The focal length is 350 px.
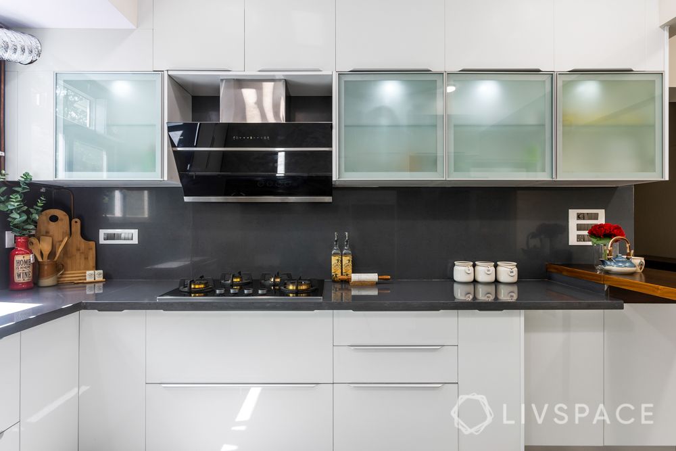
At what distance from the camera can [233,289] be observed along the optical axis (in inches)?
69.9

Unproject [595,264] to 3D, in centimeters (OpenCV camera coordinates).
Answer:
(154, 23, 211)

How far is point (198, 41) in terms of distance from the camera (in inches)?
73.2

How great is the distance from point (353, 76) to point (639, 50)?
1504 mm

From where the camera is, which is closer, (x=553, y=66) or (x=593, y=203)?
(x=553, y=66)

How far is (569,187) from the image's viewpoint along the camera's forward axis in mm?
2213

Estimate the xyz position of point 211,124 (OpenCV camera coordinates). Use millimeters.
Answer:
(-661, -532, 1847)

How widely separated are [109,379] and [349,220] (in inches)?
57.5

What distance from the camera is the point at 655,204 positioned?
10.7 feet

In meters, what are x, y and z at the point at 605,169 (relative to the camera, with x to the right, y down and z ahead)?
(1.42, -0.30, 1.87)

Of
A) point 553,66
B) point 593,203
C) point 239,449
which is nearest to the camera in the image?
point 239,449

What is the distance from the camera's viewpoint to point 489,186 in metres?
2.21

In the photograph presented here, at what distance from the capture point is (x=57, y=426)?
1.46m

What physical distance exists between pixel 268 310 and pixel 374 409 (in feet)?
2.14

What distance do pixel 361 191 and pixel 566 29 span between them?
4.54ft

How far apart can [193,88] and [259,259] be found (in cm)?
109

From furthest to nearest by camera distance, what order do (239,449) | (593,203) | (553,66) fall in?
(593,203) → (553,66) → (239,449)

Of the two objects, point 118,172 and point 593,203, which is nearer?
point 118,172

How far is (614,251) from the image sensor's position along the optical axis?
2.13 m

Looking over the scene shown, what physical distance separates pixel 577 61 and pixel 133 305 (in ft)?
8.25

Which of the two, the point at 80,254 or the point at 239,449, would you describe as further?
the point at 80,254

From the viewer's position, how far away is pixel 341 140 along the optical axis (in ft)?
6.20

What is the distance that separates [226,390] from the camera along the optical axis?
5.18 feet
